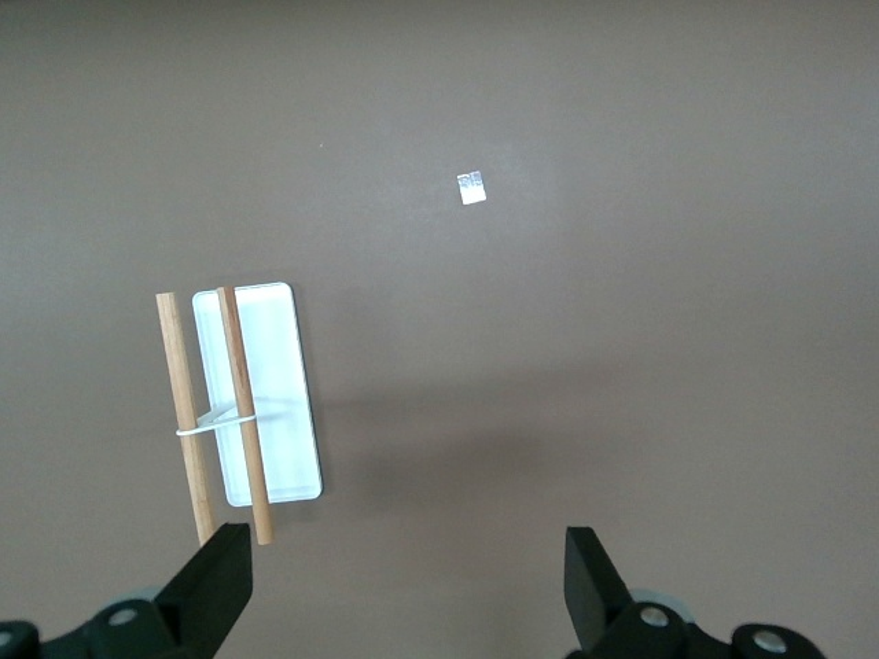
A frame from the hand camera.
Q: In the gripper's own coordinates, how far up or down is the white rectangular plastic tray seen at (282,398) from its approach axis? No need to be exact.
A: 42 millimeters down.
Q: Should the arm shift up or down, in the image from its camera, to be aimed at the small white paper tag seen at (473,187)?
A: Up.
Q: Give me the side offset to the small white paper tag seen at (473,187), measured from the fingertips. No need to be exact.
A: 40 millimeters to the right.
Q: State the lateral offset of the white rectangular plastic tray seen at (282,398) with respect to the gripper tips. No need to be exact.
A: 165 millimeters to the left.
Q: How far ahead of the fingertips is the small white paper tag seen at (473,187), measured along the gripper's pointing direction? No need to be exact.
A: 401 millimeters.
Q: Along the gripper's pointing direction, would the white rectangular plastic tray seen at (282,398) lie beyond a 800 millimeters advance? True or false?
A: False.
